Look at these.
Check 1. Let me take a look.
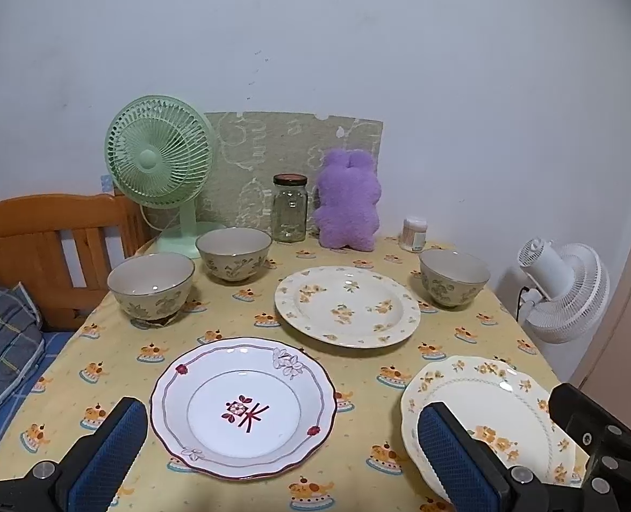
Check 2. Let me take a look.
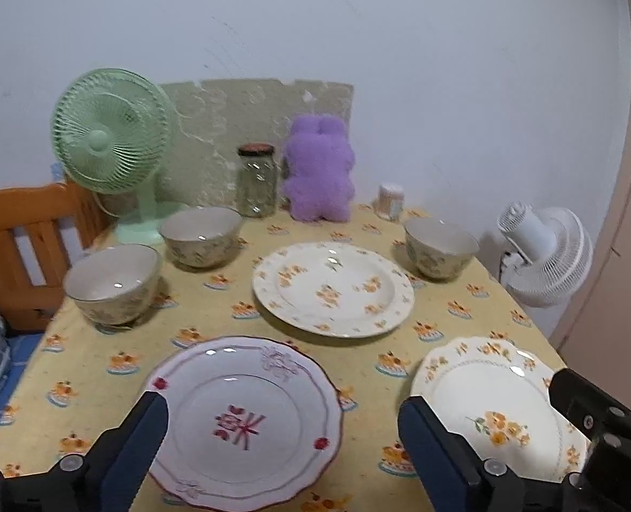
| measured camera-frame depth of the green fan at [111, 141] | 396 mm |
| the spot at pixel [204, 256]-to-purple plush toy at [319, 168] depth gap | 182 mm |
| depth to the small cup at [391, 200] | 676 mm |
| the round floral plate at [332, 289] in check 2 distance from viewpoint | 449 mm |
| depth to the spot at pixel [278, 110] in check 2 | 638 mm |
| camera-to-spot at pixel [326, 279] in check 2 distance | 465 mm |
